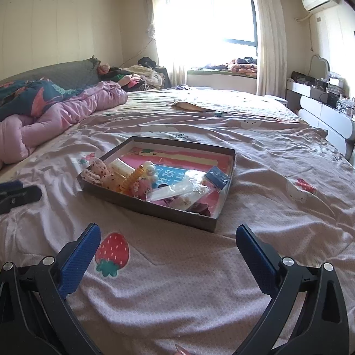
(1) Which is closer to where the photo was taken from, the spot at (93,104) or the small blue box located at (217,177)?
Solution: the small blue box located at (217,177)
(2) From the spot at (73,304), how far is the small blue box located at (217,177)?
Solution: approximately 31.7cm
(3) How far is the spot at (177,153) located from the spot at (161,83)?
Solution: approximately 226.7cm
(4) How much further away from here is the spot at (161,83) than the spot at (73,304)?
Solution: approximately 211.0cm
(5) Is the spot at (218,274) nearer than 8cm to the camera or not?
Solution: no
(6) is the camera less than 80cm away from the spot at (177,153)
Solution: yes
